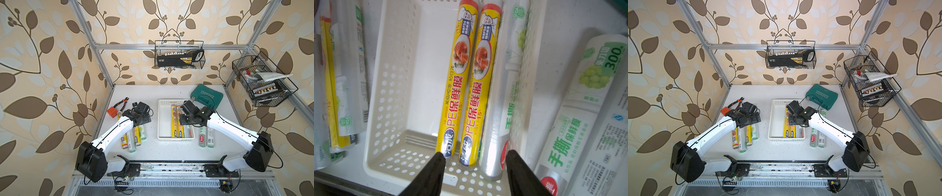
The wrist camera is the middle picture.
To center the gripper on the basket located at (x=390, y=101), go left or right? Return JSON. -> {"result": "left"}
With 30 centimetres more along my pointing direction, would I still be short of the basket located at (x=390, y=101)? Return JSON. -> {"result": false}
